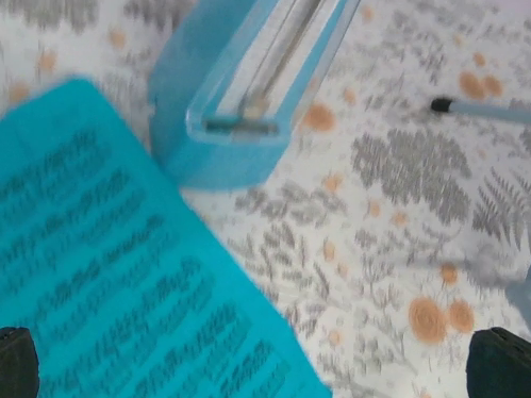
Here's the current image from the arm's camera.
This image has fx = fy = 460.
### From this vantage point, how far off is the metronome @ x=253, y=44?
roughly 0.254 m

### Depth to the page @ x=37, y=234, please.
roughly 0.296 m

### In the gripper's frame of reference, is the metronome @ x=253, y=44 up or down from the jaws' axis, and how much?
0.035 m up

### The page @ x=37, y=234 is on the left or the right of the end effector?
left

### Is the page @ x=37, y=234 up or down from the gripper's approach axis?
down

